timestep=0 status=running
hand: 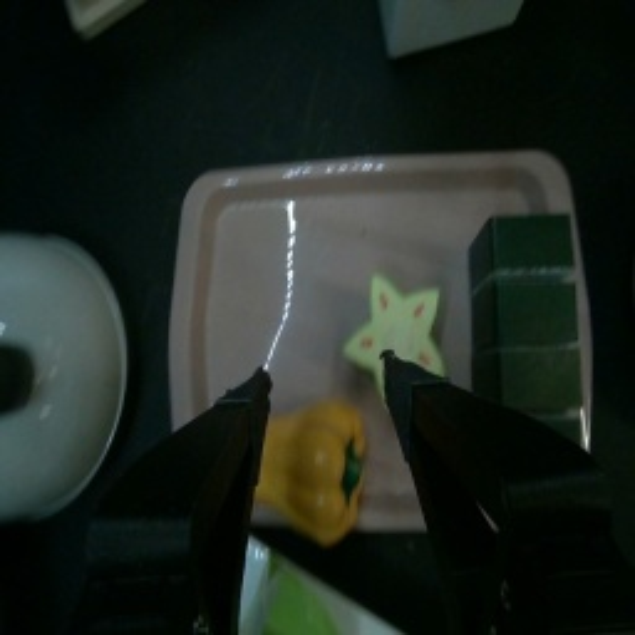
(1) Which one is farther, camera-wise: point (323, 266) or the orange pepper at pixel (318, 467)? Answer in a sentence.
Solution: As for point (323, 266) and the orange pepper at pixel (318, 467), the farther away is point (323, 266).
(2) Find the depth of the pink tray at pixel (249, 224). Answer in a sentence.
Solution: From the viewpoint of this photo, the pink tray at pixel (249, 224) is 233 millimetres away.
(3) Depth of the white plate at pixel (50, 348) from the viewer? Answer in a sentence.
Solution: The white plate at pixel (50, 348) appears at a camera distance of 194 millimetres.
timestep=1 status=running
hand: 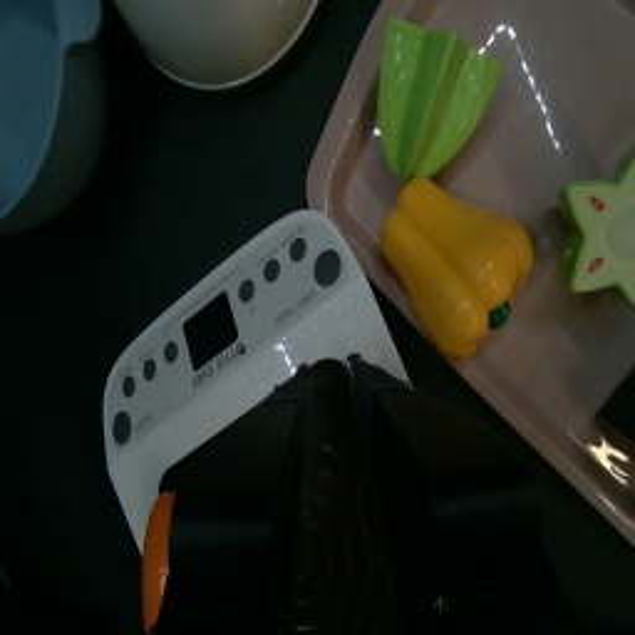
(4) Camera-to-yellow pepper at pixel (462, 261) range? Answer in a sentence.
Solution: Measured from the camera, the yellow pepper at pixel (462, 261) is 150 millimetres away.
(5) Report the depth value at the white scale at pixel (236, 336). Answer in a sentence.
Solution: The estimated depth of the white scale at pixel (236, 336) from the camera is 180 millimetres.
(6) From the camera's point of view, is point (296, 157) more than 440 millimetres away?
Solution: no
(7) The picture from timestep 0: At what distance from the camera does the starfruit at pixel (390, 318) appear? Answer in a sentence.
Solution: The camera is separated from the starfruit at pixel (390, 318) by 188 millimetres.
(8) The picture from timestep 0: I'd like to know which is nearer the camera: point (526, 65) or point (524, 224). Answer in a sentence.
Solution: When point (526, 65) and point (524, 224) are compared by distance to the camera, the closer is point (524, 224).
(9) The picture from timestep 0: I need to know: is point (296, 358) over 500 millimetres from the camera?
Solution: no
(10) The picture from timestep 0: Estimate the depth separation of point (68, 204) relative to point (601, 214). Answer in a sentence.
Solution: Point (68, 204) is more remote from the camera than point (601, 214) by 46 millimetres.
